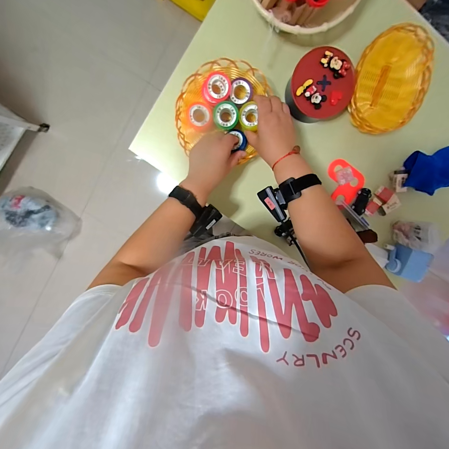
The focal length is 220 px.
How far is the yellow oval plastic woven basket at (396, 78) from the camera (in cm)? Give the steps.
Opposite edges: (403, 23), (381, 134)
Actual size ≈ 23.2 cm
Size in pixels = √((403 - 381)² + (134 - 23)²) = 113 px
Depth = focal length × actual size / size in pixels = 220 × 23.2 / 113 = 45.2 cm
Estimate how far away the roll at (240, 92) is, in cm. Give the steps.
Opposite edges: (241, 77), (241, 105)
Actual size ≈ 5.3 cm
Size in pixels = 105 - 77 = 28 px
Depth = focal length × actual size / size in pixels = 220 × 5.3 / 28 = 41.6 cm
